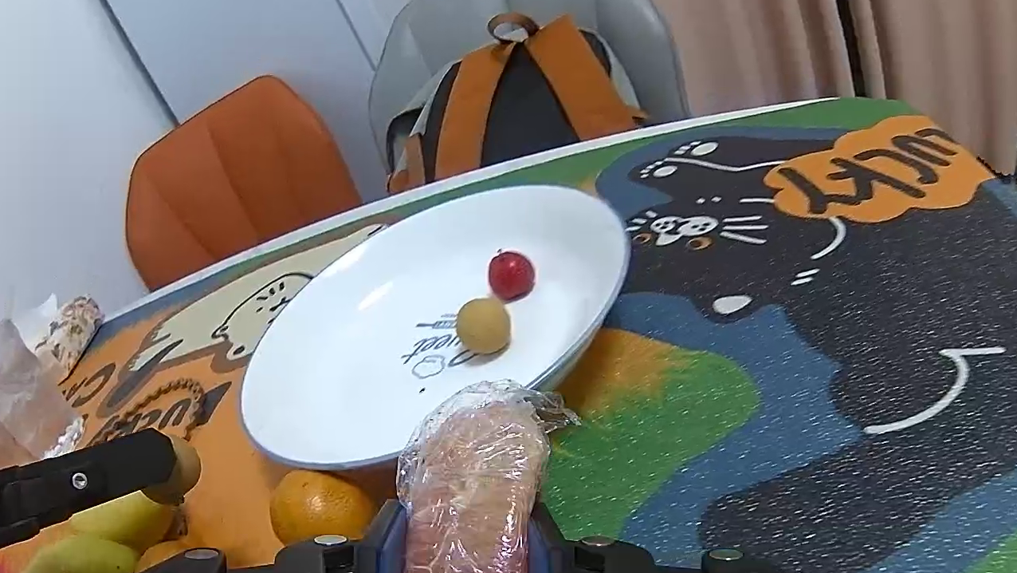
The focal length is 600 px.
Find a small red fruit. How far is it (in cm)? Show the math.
Pixel: (512, 274)
Opposite edges: (511, 250), (511, 300)
Apparent size = 300 − 250 = 50 px
Physical size ≈ 2.6 cm
Depth = focal length × physical size / apparent size = 600 × 2.6 / 50 = 31.2 cm
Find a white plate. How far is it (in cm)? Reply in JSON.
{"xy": [361, 353], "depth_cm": 33.3}
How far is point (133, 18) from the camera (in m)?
0.98
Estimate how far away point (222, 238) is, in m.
1.12
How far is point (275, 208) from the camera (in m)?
1.11
